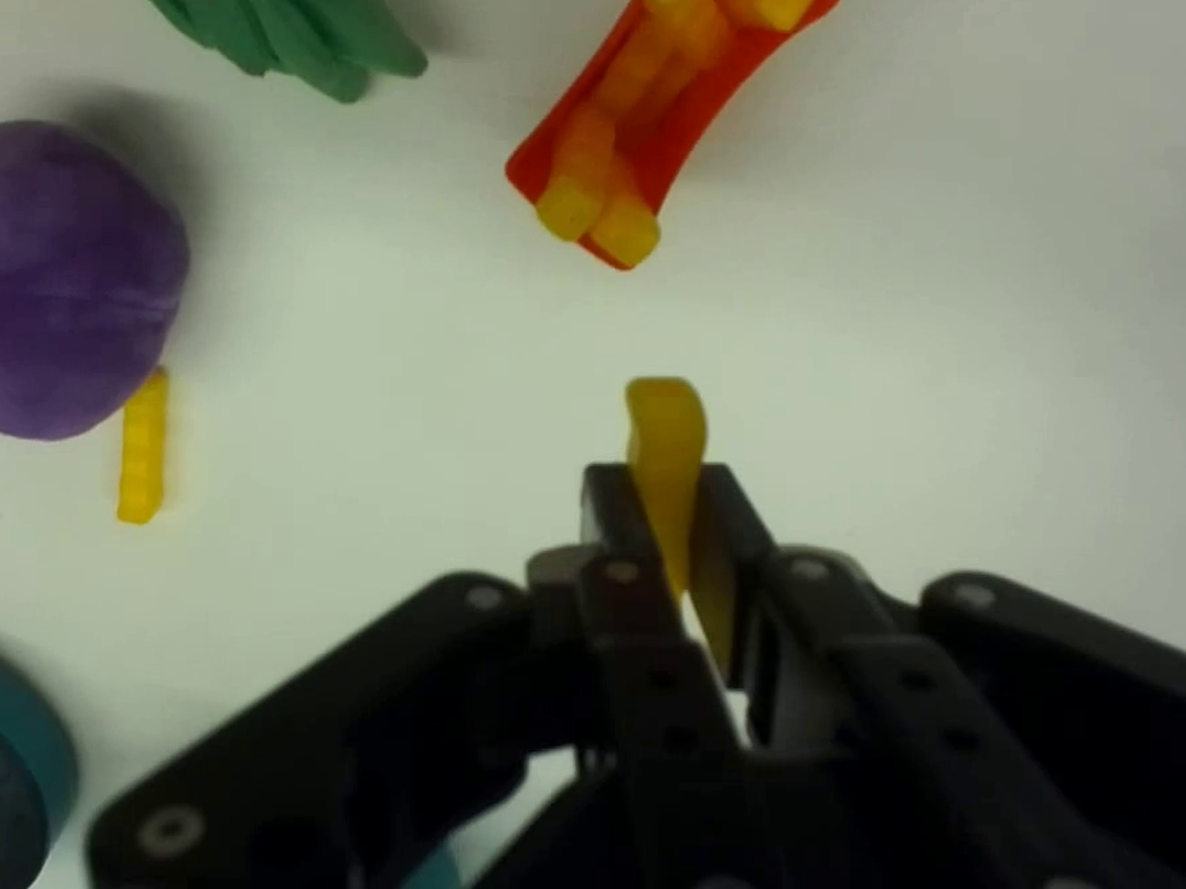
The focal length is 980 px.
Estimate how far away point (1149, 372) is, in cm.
28.2
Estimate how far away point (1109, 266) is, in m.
0.27
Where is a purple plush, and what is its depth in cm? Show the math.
Location: (58, 256)
Opposite edges: (55, 126), (55, 439)
Size in the image = 439 - 126 = 313 px
Real size ≈ 8.1 cm
Depth = focal length × real size / size in the image = 980 × 8.1 / 313 = 25.4 cm
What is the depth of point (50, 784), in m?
0.35
